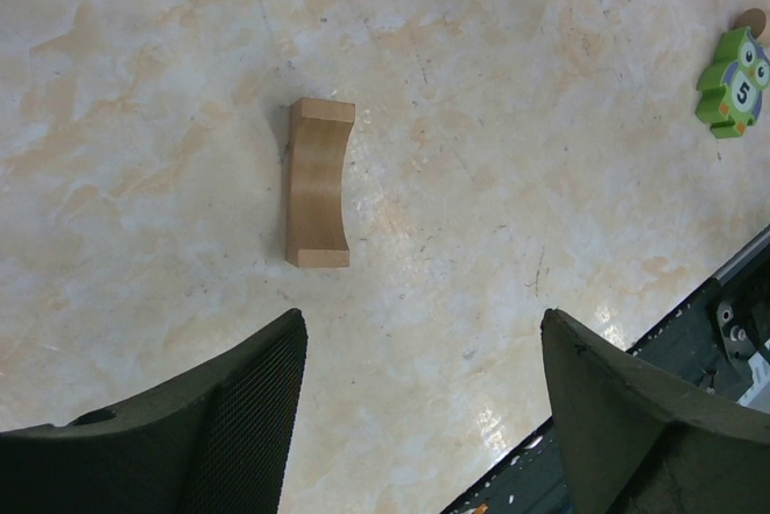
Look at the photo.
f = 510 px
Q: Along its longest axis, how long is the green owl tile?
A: approx. 7.6 centimeters
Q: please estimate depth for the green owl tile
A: approx. 36.4 centimeters
